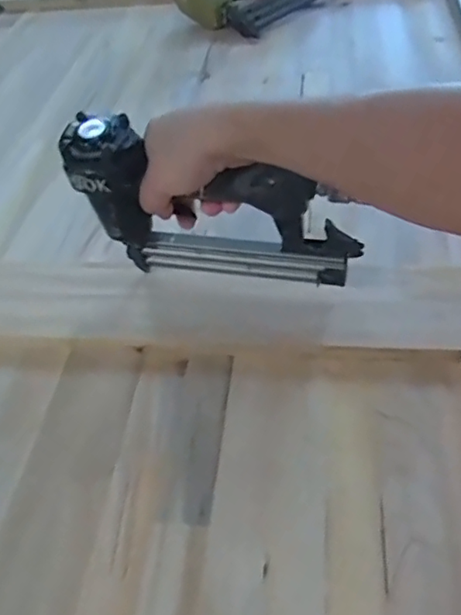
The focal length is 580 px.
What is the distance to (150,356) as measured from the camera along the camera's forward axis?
1.736ft

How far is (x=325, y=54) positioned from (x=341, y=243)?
542mm

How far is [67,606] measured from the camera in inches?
15.79

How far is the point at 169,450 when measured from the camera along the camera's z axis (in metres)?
0.47

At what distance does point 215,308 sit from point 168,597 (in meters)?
0.24

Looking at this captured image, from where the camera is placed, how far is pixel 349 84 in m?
0.81

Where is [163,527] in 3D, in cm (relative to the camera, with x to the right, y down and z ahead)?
(-4.9, 15.9, 43.3)

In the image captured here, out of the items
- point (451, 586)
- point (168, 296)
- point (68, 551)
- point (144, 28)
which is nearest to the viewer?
point (451, 586)

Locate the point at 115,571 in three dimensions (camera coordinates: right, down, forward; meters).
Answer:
(-0.080, 0.182, 0.414)

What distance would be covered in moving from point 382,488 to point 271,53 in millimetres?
726

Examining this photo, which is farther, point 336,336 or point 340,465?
point 336,336

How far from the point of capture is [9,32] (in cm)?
103.2

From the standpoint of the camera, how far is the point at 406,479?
0.44 meters

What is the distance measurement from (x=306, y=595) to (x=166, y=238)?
1.012 ft

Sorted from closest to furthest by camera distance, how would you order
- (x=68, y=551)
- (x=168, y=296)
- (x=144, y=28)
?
(x=68, y=551), (x=168, y=296), (x=144, y=28)

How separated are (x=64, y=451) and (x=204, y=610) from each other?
0.555ft

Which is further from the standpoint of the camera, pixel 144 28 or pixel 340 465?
pixel 144 28

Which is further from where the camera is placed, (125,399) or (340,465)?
(125,399)

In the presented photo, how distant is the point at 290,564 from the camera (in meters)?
0.41

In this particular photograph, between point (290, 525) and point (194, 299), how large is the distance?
216mm

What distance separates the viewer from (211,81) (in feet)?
2.91

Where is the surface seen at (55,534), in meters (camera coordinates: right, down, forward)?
(-0.127, 0.165, 0.436)

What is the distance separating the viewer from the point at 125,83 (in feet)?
2.94
